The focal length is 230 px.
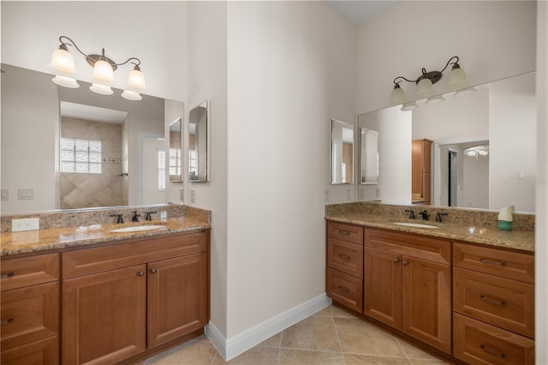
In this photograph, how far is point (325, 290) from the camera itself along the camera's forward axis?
2.40m

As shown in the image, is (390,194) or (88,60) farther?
(390,194)

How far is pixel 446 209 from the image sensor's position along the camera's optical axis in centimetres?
211

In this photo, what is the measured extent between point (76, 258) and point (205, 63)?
1.68m

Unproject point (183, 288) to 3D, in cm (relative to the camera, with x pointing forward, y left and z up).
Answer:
(175, 69, -80)

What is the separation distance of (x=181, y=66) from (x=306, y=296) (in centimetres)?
256

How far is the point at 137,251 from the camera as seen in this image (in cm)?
155

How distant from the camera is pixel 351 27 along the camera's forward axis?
2754mm

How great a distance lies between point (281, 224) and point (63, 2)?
238cm

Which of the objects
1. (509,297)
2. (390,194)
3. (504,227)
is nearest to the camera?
(509,297)

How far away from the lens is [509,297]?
1.35 meters

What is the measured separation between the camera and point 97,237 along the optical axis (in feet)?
4.64

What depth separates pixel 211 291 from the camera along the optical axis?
187cm

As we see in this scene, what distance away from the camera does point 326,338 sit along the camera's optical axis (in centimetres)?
190

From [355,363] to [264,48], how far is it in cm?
248

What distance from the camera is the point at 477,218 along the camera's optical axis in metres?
1.92

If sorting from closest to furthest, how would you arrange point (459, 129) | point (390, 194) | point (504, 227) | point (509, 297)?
point (509, 297) → point (504, 227) → point (459, 129) → point (390, 194)

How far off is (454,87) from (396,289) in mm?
1802

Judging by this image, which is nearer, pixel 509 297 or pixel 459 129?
pixel 509 297

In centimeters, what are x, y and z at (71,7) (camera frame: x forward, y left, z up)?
(175, 154, 133)

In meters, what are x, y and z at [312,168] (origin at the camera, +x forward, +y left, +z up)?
(2.28, -0.38, 0.14)

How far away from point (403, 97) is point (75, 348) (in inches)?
128
